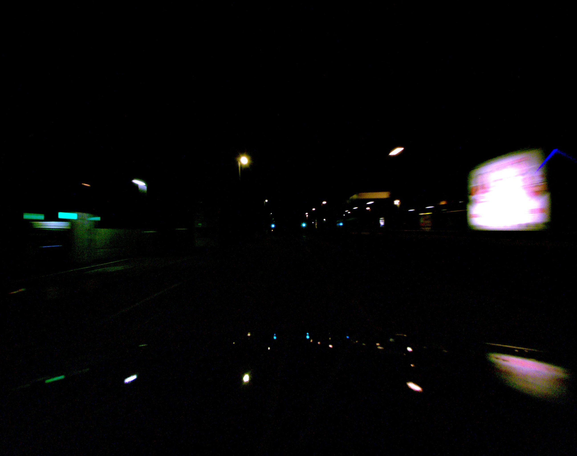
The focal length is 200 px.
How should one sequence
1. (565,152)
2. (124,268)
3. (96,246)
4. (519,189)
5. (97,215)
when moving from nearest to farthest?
(519,189) < (124,268) < (96,246) < (97,215) < (565,152)

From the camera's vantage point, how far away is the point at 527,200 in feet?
13.3

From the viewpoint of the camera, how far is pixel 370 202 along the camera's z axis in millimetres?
15263

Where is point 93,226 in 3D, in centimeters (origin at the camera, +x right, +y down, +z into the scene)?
(-829, -15, 857)

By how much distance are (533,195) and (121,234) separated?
15998 millimetres

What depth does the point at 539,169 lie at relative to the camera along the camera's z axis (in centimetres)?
387

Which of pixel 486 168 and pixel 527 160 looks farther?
pixel 486 168

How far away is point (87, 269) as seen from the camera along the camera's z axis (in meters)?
8.33

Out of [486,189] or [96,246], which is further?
[96,246]

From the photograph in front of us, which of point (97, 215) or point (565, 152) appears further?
point (565, 152)

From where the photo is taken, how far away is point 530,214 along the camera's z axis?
4001mm

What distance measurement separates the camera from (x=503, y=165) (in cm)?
445

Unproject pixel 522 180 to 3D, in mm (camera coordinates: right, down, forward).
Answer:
(4737, -1013, 4123)

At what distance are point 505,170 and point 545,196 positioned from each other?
91 cm

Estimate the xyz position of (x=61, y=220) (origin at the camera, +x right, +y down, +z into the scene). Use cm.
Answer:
(-898, -38, 799)

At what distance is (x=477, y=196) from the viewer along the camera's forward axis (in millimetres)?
5040

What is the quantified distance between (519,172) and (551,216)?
101cm

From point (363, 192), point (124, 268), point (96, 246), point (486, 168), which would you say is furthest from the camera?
point (363, 192)

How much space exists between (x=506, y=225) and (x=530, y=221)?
1.49ft

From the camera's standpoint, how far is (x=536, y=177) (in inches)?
152

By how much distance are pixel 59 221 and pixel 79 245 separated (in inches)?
44.0

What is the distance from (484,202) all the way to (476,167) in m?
0.87

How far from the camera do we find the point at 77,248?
8.35 metres
